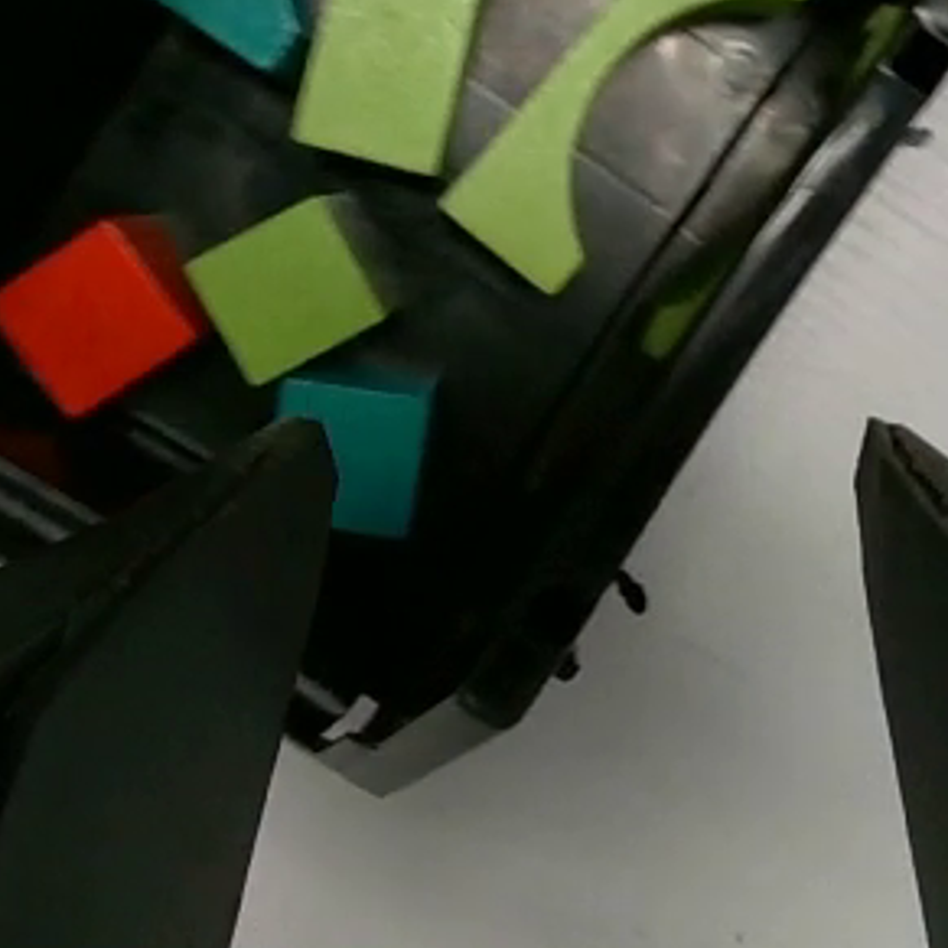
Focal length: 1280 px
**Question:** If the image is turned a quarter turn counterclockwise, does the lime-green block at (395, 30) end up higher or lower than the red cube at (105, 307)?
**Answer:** Higher.

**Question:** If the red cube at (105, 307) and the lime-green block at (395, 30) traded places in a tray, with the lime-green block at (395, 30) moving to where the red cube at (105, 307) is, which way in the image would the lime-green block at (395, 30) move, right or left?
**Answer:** Left.

